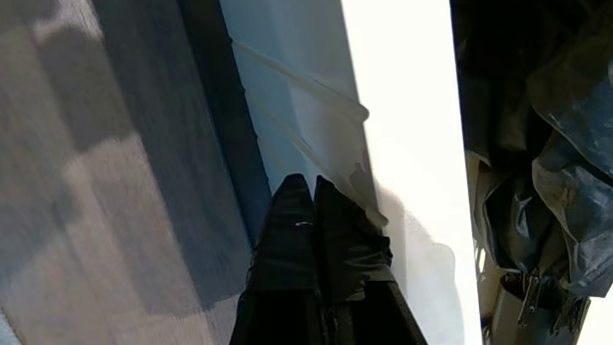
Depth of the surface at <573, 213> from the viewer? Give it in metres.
Approx. 0.182 m
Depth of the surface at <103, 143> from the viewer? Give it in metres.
Approx. 0.487 m
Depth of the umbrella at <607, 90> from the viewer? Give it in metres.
Approx. 0.150 m
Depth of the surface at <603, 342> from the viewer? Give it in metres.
Approx. 0.311 m
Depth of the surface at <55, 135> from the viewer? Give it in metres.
Approx. 0.473 m
